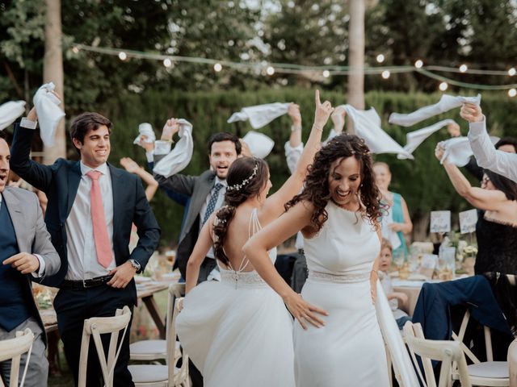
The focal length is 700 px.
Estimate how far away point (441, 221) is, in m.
5.730
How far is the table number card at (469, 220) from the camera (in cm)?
557.0
